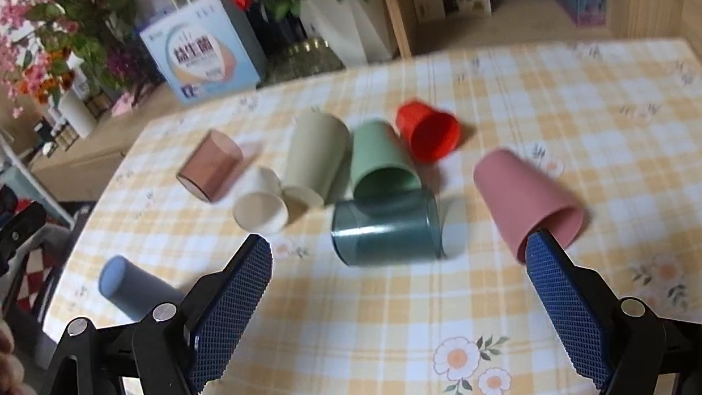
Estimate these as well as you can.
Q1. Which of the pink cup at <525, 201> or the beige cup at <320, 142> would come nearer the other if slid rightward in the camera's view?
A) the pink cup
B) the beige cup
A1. B) the beige cup

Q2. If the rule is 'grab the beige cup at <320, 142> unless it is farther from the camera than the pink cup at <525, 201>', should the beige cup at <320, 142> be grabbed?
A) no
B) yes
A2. A) no

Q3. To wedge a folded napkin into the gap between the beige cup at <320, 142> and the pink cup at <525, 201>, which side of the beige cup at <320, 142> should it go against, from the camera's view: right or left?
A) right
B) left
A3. A) right

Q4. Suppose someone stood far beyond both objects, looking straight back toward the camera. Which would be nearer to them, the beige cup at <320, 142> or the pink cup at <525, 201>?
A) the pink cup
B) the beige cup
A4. B) the beige cup

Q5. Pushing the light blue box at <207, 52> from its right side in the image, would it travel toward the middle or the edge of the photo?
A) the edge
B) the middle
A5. A) the edge

